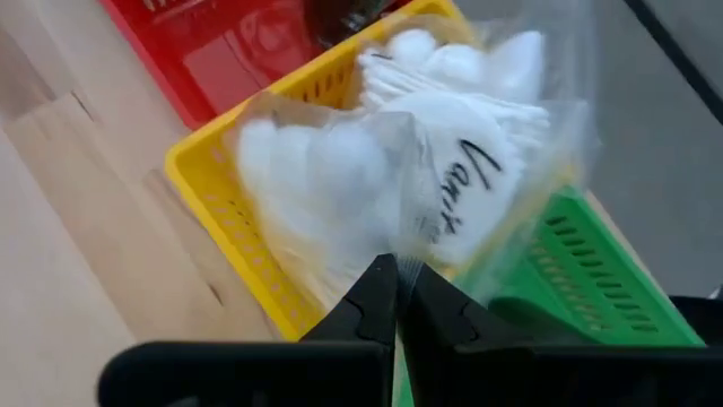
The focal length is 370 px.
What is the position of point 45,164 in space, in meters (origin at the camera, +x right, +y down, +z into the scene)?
(-0.171, -0.022, 0.198)

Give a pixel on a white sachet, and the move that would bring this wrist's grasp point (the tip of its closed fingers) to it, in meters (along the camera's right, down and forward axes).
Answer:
(373, 180), offset (-0.006, -0.027, 0.020)

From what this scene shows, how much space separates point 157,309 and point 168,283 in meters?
0.014

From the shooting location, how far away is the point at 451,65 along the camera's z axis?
165 millimetres

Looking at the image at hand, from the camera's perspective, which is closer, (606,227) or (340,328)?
(340,328)

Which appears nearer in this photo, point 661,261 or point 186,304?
point 186,304

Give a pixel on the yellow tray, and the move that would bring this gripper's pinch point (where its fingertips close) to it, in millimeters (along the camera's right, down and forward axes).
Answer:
(226, 209), offset (-69, -17, 50)

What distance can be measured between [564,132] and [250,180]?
0.129m

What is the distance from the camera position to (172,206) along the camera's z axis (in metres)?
0.203

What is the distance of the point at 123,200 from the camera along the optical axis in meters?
0.200

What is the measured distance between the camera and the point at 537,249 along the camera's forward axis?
0.218 meters

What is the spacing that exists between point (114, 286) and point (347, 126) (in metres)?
0.154

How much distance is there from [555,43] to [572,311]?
0.157 metres

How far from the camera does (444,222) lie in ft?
0.463

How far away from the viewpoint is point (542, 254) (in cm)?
21.7

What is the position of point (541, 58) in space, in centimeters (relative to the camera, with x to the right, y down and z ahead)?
(7.6, -6.2, 15.4)

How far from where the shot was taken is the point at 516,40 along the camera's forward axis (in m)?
0.159

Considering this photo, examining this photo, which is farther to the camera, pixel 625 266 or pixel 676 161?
pixel 676 161

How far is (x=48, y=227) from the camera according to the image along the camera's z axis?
0.192 m
